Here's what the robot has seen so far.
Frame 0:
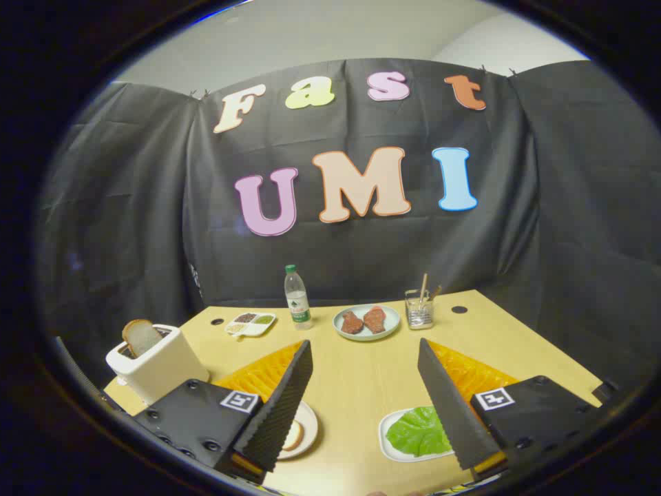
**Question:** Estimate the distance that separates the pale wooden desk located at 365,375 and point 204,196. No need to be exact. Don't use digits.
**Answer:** One hundred seven centimetres

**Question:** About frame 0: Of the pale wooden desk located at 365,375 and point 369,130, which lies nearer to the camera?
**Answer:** The pale wooden desk located at 365,375

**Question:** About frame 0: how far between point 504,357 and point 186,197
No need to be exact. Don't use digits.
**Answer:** One hundred forty centimetres

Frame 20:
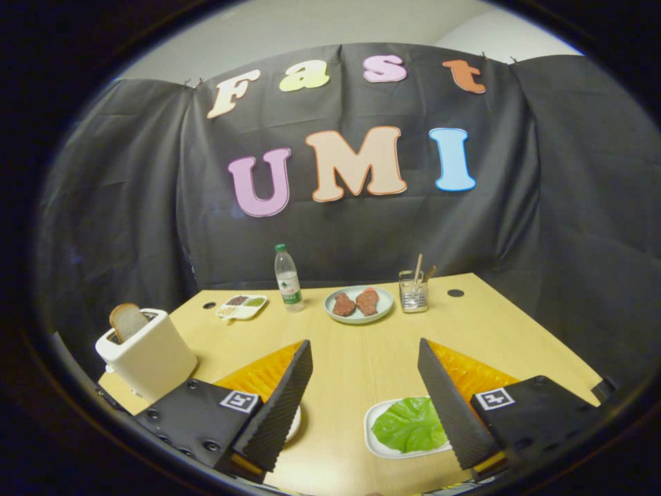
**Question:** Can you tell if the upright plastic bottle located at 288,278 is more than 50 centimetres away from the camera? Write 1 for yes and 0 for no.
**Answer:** 1

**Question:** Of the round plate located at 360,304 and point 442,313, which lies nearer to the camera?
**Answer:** Point 442,313

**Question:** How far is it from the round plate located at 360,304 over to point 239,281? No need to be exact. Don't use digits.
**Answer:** Sixty-three centimetres

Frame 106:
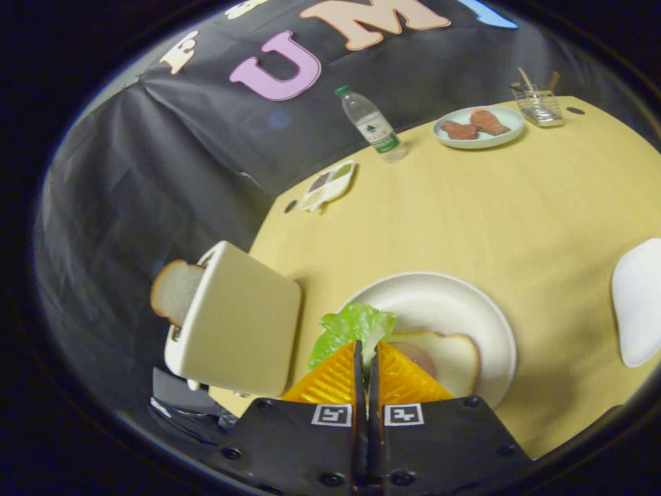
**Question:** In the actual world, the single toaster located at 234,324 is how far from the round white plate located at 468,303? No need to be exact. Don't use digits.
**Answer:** Twenty-seven centimetres

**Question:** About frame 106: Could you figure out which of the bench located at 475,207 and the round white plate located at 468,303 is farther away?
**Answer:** The bench

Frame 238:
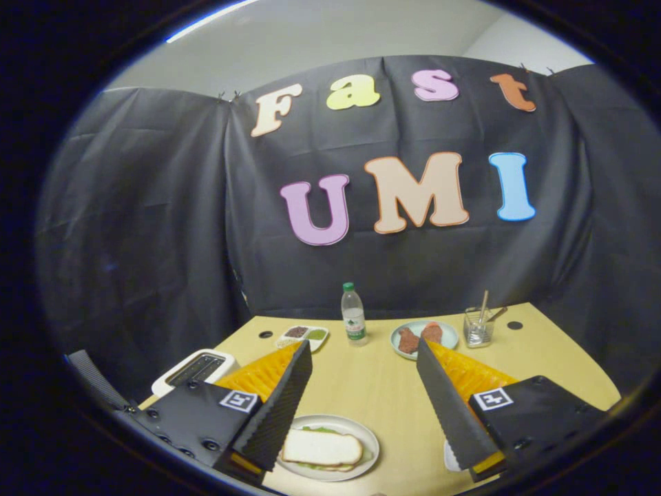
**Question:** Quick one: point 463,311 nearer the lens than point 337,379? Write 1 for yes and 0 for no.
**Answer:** 0

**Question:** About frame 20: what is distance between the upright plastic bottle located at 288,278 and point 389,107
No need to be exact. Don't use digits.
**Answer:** Eighty-five centimetres

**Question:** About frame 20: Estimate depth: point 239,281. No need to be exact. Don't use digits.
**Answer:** One hundred centimetres

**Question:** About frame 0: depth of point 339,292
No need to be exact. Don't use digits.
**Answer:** Ninety-six centimetres

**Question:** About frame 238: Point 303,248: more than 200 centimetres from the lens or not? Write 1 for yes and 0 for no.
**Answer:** 0

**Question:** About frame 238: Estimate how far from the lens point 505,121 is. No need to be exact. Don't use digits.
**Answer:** Fifty-nine centimetres

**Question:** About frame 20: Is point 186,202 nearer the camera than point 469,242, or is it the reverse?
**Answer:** Point 469,242

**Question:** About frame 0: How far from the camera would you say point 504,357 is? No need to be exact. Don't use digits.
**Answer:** Thirty-six centimetres

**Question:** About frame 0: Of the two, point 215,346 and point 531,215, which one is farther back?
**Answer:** Point 531,215

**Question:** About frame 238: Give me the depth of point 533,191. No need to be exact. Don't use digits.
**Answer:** Sixty centimetres

